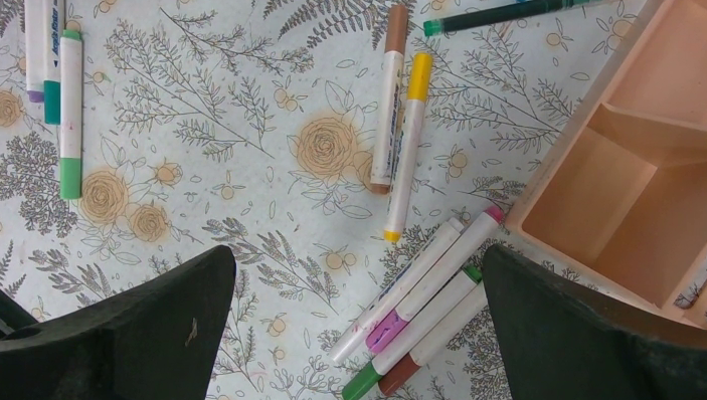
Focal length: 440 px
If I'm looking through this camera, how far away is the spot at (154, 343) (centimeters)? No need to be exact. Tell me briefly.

In camera coordinates, the spot at (154, 343) has a depth of 9 centimeters.

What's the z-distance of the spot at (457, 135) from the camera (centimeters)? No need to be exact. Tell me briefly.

The camera is separated from the spot at (457, 135) by 28 centimeters.

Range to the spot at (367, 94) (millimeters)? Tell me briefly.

The distance from the camera to the spot at (367, 94) is 293 millimeters.

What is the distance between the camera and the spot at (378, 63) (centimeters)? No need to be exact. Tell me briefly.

The spot at (378, 63) sits 29 centimeters from the camera.

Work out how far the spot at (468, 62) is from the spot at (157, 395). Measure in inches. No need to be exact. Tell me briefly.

Between the spot at (468, 62) and the spot at (157, 395), the distance is 10 inches.

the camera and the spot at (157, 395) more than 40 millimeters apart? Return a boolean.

true

